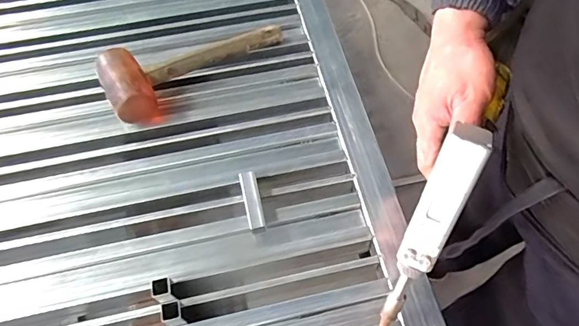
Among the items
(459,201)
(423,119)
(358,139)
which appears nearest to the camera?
(459,201)

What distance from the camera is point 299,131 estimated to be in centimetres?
64.4

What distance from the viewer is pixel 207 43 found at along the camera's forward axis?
2.438 feet

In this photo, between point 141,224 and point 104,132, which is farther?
point 104,132

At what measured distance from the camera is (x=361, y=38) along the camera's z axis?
194.4 cm

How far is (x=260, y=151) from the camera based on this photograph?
2.068ft

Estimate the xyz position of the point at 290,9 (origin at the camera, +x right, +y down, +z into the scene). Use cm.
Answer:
(0.1, -27.6, 78.7)

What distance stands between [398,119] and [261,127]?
106.4 centimetres

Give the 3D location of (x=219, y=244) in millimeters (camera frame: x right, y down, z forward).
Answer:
(-90, 105, 559)

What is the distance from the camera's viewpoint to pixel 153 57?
0.743 meters

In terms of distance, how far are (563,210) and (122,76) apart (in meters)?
0.565

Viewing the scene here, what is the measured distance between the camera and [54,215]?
1.910 ft

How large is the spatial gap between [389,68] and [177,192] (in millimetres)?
1422

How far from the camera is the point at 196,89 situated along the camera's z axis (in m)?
0.694

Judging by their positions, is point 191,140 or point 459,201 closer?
point 459,201

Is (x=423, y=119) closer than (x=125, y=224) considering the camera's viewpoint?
Yes

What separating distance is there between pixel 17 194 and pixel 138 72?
0.238 meters

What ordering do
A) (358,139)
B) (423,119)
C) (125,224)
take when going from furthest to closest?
(358,139) → (125,224) → (423,119)

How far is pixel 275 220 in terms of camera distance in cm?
56.5

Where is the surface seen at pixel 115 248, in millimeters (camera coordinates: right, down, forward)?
(-222, 109, 555)

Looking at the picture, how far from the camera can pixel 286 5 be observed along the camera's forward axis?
2.618 feet

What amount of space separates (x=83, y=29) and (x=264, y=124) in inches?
15.70

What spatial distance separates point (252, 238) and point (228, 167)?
11.4cm
